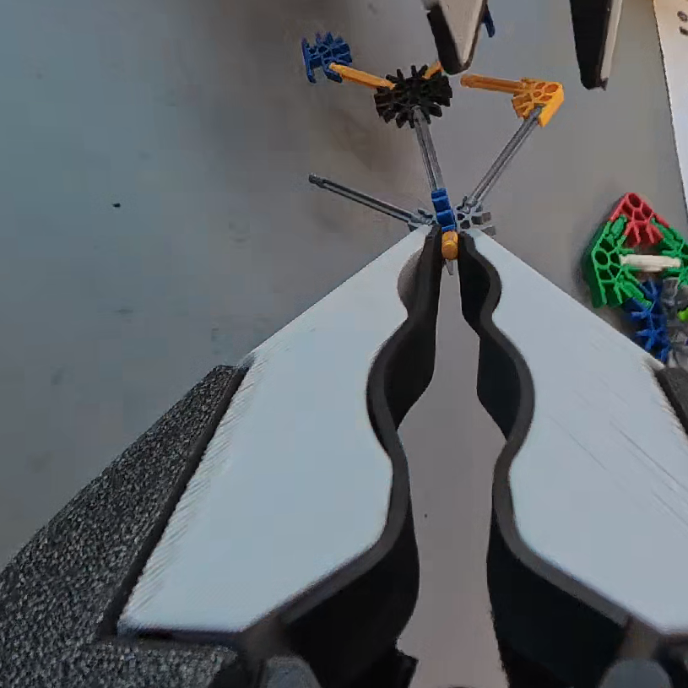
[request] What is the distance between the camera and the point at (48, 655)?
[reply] 6.9 cm
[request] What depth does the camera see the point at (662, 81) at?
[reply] 30.3 cm
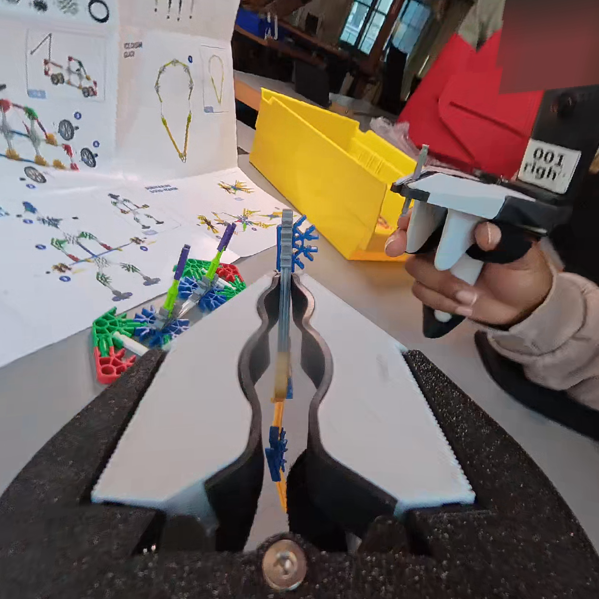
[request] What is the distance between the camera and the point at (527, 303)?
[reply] 32.3 cm
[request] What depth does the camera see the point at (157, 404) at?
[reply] 8.0 cm
